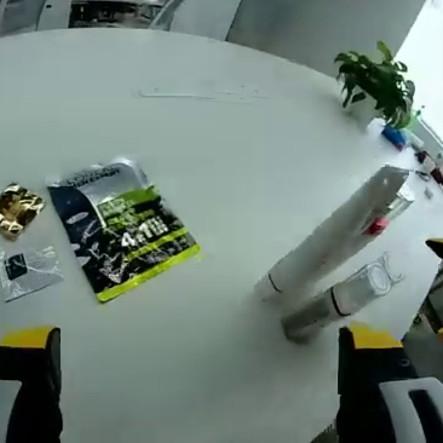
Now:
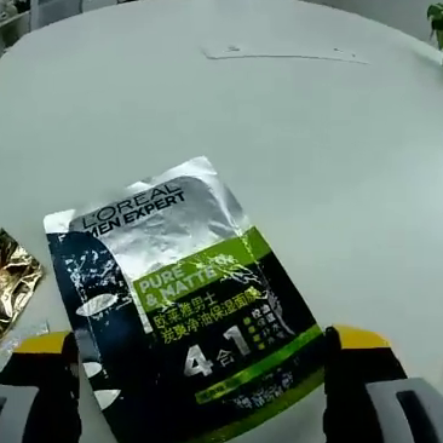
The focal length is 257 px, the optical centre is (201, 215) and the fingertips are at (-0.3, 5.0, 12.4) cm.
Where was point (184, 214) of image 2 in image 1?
[120, 180]
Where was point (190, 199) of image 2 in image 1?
[123, 173]
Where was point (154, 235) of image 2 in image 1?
[105, 188]
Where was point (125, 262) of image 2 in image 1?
[92, 199]
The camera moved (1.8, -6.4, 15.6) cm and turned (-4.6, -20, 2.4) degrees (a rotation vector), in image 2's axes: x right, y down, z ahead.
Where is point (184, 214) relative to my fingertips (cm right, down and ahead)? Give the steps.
In image 1: (120, 180)
Lens distortion: small
Without the rotation = (120, 180) rotated by (4.6, 20, -2.4) degrees = (210, 162)
Disparity in y = 162 - 214 = -52 px
Pixels from centre = 162 - 215 = -53 px
Depth = (focal length * move down - pixels from centre * move ahead) / disparity = (257 * (-6.4) - (-53) * 15.6) / (-52) = (-1644.8 - (-826.8)) / (-52) = -818 / (-52) = 15.7 cm
Right of the camera = (x - centre x) * depth / focal length = (184 - 201) * 15.7 / 257 = -1.0 cm
Down from the camera = (y - centre y) * depth / focal length = (214 - 215) * 15.7 / 257 = -0.1 cm
From the fingertips = (right, down, depth) - fingertips = (-1.0, -0.1, 15.7) - (-0.3, 5.0, 12.4) = (-0.7, -5.1, 3.3) cm
If I closed now, would that point be between the fingertips? no
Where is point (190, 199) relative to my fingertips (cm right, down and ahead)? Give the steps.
In image 1: (123, 173)
Lens distortion: small
Without the rotation = (123, 173) rotated by (4.6, 20, -2.4) degrees = (212, 155)
Disparity in y = 155 - 199 = -44 px
Pixels from centre = 155 - 215 = -60 px
Depth = (focal length * move down - pixels from centre * move ahead) / disparity = (257 * (-6.4) - (-60) * 15.6) / (-44) = (-1644.8 - (-936)) / (-44) = -708.8 / (-44) = 16.1 cm
Right of the camera = (x - centre x) * depth / focal length = (190 - 201) * 16.1 / 257 = -0.7 cm
Down from the camera = (y - centre y) * depth / focal length = (199 - 215) * 16.1 / 257 = -1.0 cm
From the fingertips = (right, down, depth) - fingertips = (-0.7, -1.0, 16.1) - (-0.3, 5.0, 12.4) = (-0.4, -6.0, 3.7) cm
If I closed now, would that point be between the fingertips? no
